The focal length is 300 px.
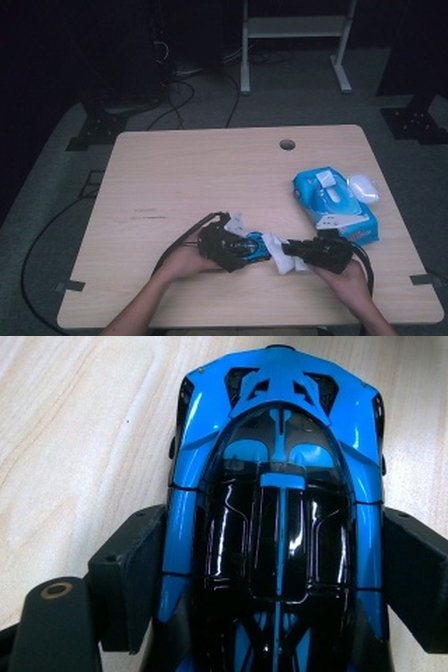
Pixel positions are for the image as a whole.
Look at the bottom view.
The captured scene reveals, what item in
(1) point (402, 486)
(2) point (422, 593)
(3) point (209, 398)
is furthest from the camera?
(1) point (402, 486)

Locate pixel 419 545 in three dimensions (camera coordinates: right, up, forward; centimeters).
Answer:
(4.5, -0.9, 6.7)

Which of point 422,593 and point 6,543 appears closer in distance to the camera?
point 422,593

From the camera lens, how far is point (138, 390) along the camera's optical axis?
0.423ft

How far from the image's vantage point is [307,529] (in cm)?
7.3

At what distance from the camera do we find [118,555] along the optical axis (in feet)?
0.205

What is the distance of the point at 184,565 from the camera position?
0.077 meters

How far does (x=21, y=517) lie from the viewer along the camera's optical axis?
0.116 metres

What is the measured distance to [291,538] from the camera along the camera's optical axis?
72 mm

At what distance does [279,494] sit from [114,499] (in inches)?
2.71

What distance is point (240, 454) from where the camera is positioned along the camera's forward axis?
3.12 inches

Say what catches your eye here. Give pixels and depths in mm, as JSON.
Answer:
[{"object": "bench", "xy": [35, 426], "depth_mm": 127}]

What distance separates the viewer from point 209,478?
80mm

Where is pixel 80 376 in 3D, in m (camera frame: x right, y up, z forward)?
(-0.062, 0.055, 0.133)

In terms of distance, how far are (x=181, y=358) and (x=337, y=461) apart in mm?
89

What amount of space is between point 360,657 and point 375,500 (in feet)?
0.125

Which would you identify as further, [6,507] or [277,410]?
[6,507]

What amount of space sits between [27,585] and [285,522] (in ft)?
0.307
